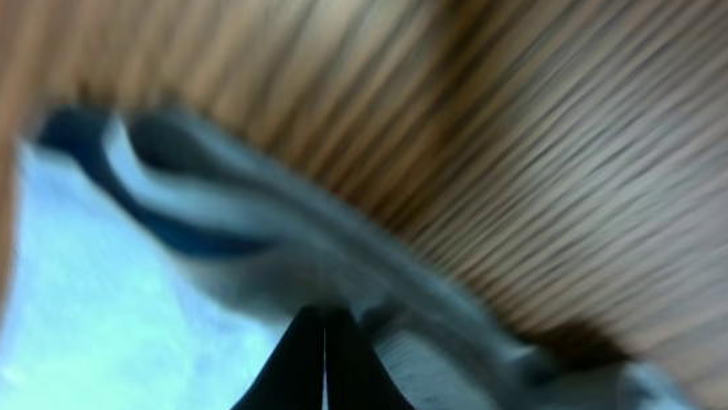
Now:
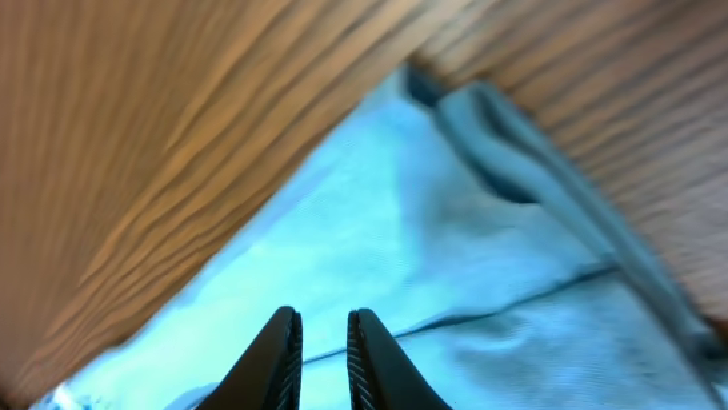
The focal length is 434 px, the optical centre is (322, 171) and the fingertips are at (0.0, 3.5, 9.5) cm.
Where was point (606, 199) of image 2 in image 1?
[377, 226]
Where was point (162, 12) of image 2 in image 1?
out of view
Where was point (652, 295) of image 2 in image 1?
[455, 329]
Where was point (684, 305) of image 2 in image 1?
[496, 328]
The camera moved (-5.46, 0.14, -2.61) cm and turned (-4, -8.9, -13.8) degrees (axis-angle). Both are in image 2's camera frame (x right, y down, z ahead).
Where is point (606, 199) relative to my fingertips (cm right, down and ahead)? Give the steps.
In image 1: (377, 226)
Lens distortion: small
With the camera's turn undone = (377, 226) rotated by (4, 8.9, 13.8) degrees = (434, 217)
Disparity in x = 434 - 606 = -172 px
Pixels from centre = 434 - 322 = 112 px
Depth = (focal length · move right - pixels from centre · move ahead) / disparity = (434 · (-5.46) - 112 · (-2.61)) / (-172) = (-2369.64 - (-292.32)) / (-172) = -2077.32 / (-172) = 12.1 cm
Right of the camera = (x - centre x) · depth / focal length = (606 - 322) · 12.1 / 434 = 7.9 cm
Down from the camera = (y - centre y) · depth / focal length = (199 - 171) · 12.1 / 434 = 0.8 cm
From the fingertips = (right, down, depth) - fingertips = (7.9, 0.8, 12.1) - (0.0, 3.5, 9.5) = (7.9, -2.7, 2.6) cm
Between the fingers? no
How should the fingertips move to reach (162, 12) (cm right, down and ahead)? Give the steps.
In image 1: out of view, so can't triangulate
Depth ≈ 14.9 cm
Right of the camera = (x - centre x) · depth / focal length = (162 - 322) · 14.9 / 434 = -5.5 cm
Down from the camera = (y - centre y) · depth / focal length = (12 - 171) · 14.9 / 434 = -5.5 cm
From the fingertips = (right, down, depth) - fingertips = (-5.5, -5.5, 14.9) - (0.0, 3.5, 9.5) = (-5.5, -9.0, 5.4) cm
Between the fingers? no
